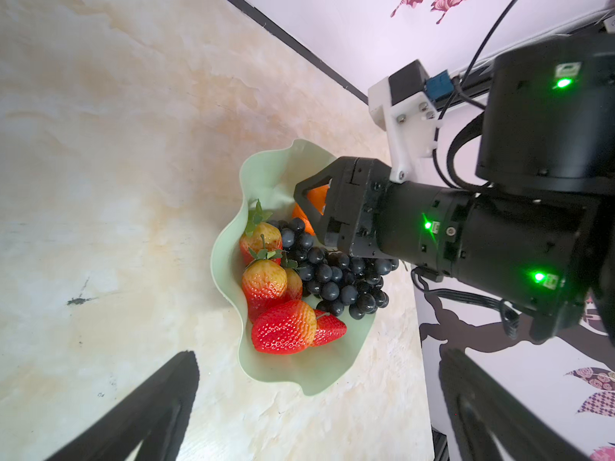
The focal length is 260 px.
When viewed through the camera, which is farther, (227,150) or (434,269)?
(227,150)

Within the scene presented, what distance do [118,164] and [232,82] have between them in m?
0.149

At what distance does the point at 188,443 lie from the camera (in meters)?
0.213

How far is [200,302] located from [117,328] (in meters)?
0.058

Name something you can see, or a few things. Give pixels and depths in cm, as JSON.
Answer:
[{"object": "fruit bowl", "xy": [275, 171], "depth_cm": 25.6}]

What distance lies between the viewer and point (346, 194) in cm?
18.2

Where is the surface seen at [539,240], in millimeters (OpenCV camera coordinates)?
(116, 4, 125)

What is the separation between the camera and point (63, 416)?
16.5 cm

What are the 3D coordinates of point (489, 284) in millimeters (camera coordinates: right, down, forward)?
(103, 28, 143)

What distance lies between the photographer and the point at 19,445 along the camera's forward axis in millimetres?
152

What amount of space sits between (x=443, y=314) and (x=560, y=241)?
559mm

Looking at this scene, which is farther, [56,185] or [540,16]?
[540,16]

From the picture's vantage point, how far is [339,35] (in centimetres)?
41.6

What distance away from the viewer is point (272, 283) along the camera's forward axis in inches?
8.90

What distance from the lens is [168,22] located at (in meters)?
0.236

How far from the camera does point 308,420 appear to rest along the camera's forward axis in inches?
12.13

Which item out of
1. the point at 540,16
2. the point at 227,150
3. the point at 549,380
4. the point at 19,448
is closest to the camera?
the point at 19,448

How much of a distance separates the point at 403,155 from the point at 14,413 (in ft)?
0.912
